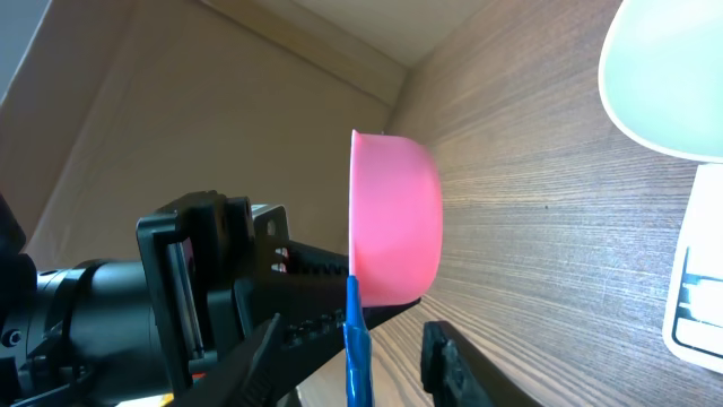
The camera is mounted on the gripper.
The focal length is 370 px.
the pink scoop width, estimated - 3.2 cm
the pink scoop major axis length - 6.2 cm
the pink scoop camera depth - 12.5 cm
